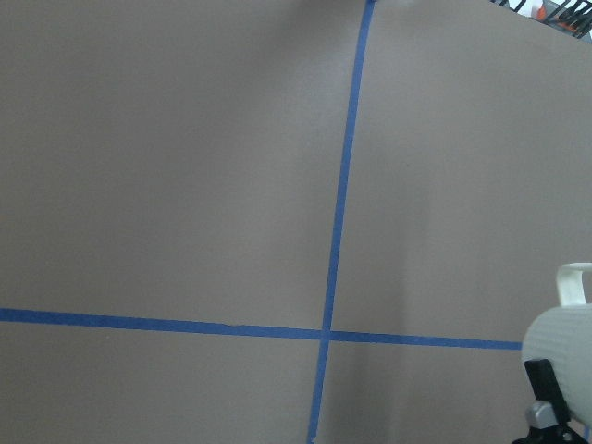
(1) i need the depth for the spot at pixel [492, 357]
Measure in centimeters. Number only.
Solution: 50.0
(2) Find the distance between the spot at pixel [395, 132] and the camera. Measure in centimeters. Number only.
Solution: 45.8
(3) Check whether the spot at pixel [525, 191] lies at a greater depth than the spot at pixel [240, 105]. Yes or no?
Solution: yes
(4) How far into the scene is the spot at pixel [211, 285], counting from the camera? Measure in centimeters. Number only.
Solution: 38.8
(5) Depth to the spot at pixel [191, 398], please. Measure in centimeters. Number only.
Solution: 38.0
